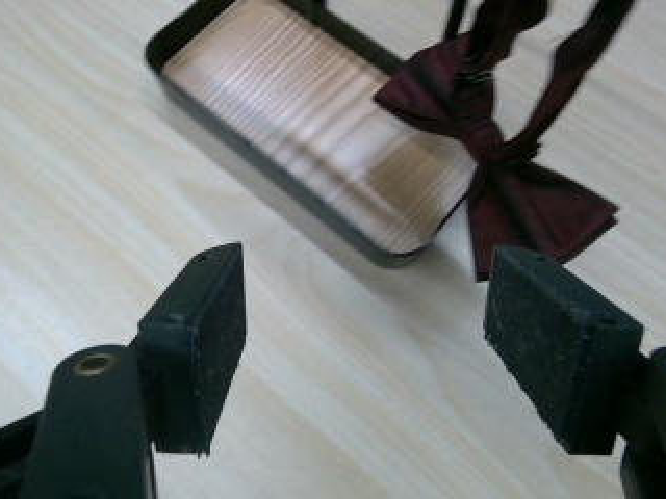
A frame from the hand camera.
Query: What depth does the camera see the spot at pixel (302, 32) at? Give it in centimetres.
Result: 29.1
Query: What's the as-the-crow-flies distance from the spot at pixel (413, 198) to the spot at pixel (180, 433)? Give it in centimetres.
Result: 20.7
Query: The spot at pixel (180, 433) and the spot at pixel (436, 298): which is further from the camera?
Result: spot at pixel (436, 298)
Query: Depth reading at the spot at pixel (413, 198)? Give it in centimetres.
Result: 25.7
Query: Give the depth of the spot at pixel (36, 296) relative to the camera. Give it in centimetres.
Result: 24.7
Query: distance from the spot at pixel (302, 32) to the spot at pixel (513, 475)? Give it in centimetres.
Result: 28.2
